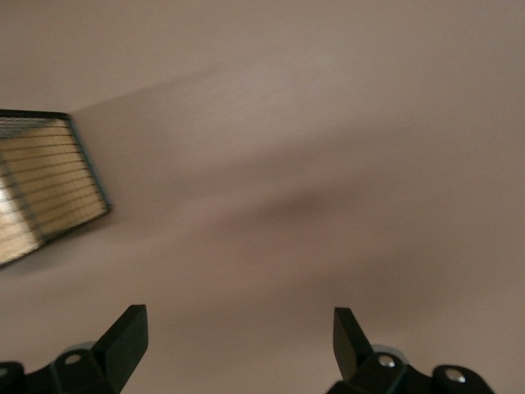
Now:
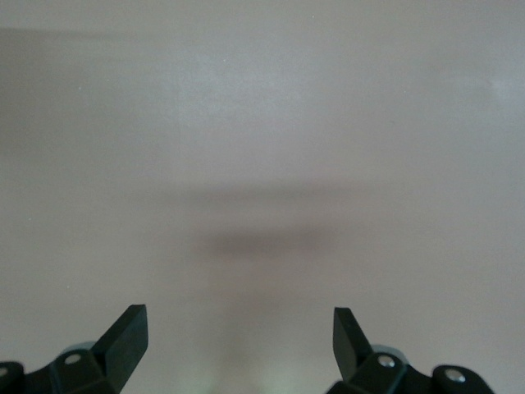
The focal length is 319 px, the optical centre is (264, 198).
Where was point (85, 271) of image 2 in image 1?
[246, 324]
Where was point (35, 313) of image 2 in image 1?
[207, 375]
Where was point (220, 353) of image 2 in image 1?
hidden
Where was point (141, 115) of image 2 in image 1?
[269, 145]
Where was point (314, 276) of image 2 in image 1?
[507, 275]
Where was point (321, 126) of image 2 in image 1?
[485, 96]
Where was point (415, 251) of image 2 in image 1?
out of view
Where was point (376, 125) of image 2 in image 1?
out of view
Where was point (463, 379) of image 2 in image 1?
on the gripper
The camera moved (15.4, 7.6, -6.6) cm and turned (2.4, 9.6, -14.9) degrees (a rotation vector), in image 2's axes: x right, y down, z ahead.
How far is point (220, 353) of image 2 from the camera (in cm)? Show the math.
In image 1: hidden, so can't triangulate
Estimated depth ≈ 62.9 cm
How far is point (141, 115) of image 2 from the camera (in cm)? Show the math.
In image 1: (269, 145)
Lens distortion: small
With the camera's turn undone = (269, 145) rotated by (-2.4, -9.6, 14.9) degrees = (228, 154)
Shift in x = 228 - 141 = 87 px
Pixels from centre = 228 - 264 = -36 px
Depth = (focal length * move right - pixels from centre * move ahead) / shift = (319 * 15.4 - (-36) * (-6.6)) / 87 = (4912.6 - 237.6) / 87 = 4675 / 87 = 53.7 cm
